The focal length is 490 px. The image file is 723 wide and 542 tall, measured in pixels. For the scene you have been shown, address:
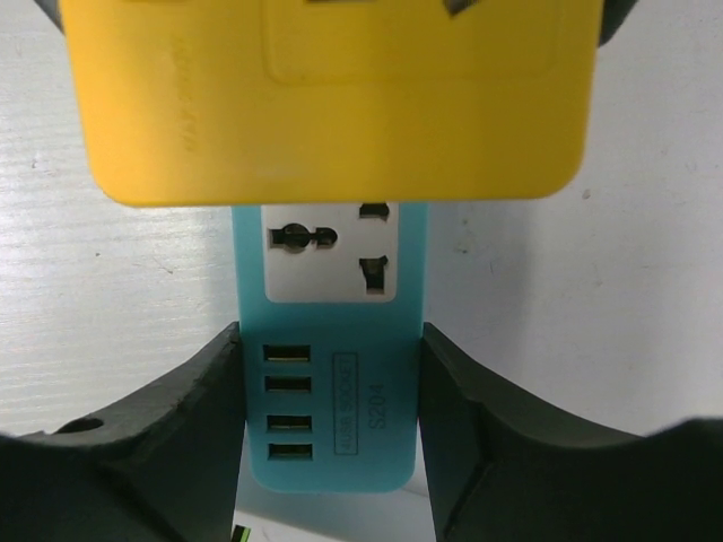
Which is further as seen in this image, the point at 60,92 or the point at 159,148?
the point at 60,92

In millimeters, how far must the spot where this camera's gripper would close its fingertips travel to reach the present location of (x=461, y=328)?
42

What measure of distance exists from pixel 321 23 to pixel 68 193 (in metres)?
0.115

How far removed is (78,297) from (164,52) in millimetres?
115

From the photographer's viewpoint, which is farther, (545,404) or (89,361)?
(89,361)

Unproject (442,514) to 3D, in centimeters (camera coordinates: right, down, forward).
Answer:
(1.8, 5.5, 11.0)

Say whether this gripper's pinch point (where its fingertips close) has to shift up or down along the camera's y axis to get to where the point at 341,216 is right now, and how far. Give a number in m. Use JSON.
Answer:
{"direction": "up", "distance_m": 0.032}

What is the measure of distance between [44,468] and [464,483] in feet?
0.230

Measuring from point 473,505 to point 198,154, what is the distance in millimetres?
74

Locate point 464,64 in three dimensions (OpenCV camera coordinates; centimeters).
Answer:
(1.5, -3.0, 7.1)

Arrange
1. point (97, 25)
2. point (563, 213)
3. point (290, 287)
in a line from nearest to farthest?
point (97, 25), point (290, 287), point (563, 213)

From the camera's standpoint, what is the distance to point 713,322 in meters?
0.160

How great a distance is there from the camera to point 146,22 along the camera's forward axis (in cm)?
6.8

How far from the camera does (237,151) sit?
0.074 meters

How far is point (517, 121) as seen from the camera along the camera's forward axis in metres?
0.074

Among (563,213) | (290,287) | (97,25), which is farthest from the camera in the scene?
(563,213)

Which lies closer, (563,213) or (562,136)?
(562,136)

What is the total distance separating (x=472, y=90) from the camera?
7.2cm

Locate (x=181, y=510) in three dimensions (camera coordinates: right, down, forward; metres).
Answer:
(-0.030, 0.040, 0.079)

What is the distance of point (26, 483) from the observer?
45 mm

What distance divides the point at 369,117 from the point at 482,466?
0.058 m

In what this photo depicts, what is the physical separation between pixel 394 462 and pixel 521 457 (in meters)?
0.077

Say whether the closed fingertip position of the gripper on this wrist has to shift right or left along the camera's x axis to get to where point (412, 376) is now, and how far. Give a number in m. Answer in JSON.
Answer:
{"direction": "right", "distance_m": 0.022}

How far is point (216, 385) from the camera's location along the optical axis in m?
0.100

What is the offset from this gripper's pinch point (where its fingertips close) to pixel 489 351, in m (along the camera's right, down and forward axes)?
(0.050, 0.007, 0.013)

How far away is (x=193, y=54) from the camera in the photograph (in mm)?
70

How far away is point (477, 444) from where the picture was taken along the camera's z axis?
0.082m
